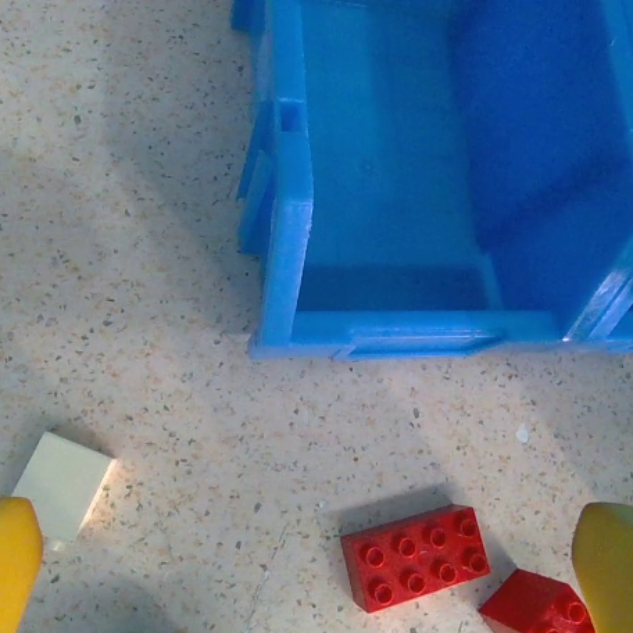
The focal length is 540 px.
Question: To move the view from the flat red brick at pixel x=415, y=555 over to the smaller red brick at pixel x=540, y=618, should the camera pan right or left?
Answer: right

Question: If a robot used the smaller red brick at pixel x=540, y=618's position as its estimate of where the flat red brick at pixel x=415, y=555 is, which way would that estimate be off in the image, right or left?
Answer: right

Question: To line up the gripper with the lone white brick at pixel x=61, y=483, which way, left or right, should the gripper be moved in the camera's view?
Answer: left

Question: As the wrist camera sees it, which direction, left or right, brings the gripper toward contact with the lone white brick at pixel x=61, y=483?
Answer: left

